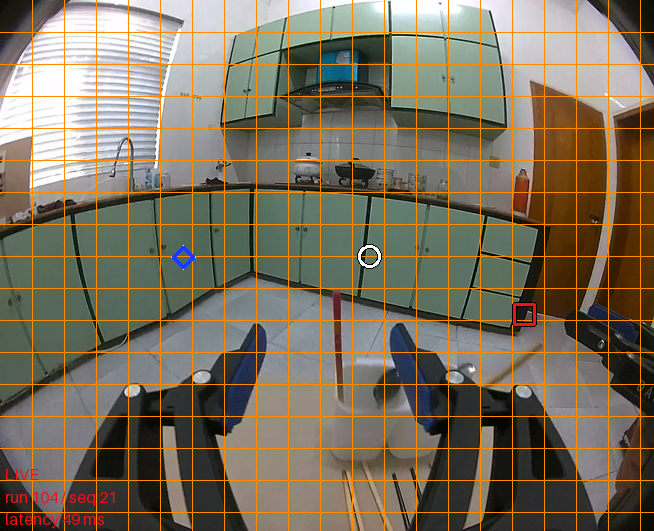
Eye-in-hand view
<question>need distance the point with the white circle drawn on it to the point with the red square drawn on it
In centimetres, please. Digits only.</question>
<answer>117</answer>
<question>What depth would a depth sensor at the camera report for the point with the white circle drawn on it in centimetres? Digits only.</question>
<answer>164</answer>
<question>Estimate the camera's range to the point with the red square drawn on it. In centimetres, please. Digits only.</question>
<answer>129</answer>
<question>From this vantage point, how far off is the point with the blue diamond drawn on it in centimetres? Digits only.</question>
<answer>136</answer>
